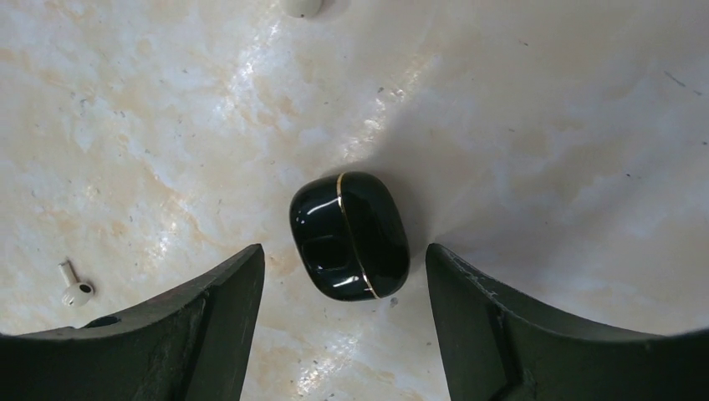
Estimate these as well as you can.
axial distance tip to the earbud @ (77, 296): 1.0 in
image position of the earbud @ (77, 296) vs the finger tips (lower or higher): lower
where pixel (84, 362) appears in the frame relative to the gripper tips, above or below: below
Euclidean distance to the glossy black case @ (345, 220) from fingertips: 0.8 in
